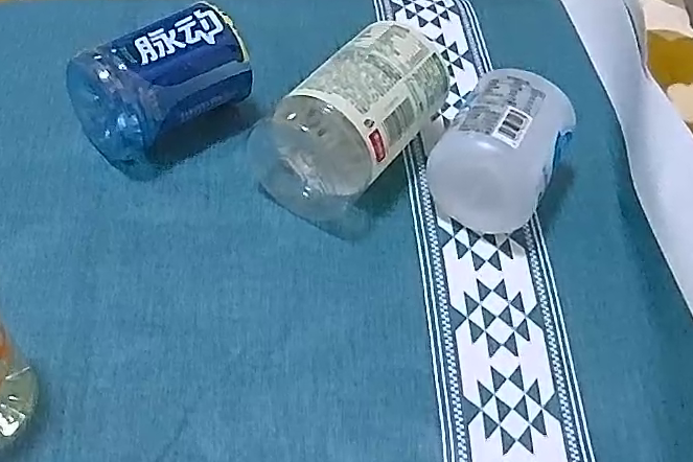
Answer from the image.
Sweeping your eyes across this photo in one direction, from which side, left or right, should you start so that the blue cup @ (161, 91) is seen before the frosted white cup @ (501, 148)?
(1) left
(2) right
1
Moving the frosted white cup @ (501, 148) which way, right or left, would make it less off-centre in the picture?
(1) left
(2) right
1
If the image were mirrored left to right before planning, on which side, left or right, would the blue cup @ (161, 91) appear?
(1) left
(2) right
2
